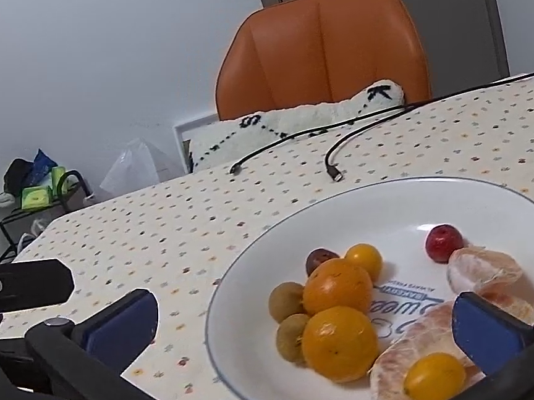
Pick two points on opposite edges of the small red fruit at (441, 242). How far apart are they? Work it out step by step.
Real size ≈ 2.5 cm
Opposite edges: (428, 255), (457, 229)
Size in the image = sqrt((457 - 428)^2 + (255 - 229)^2) = 39 px
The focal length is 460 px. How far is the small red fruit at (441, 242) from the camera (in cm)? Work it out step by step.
Distance = focal length * real size / size in the image = 460 * 2.5 / 39 = 29.5 cm
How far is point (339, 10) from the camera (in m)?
0.94
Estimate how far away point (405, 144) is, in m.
0.49
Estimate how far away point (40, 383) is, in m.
0.07
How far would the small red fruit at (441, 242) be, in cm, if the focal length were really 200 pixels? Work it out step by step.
Distance = focal length * real size / size in the image = 200 * 2.5 / 39 = 12.8 cm
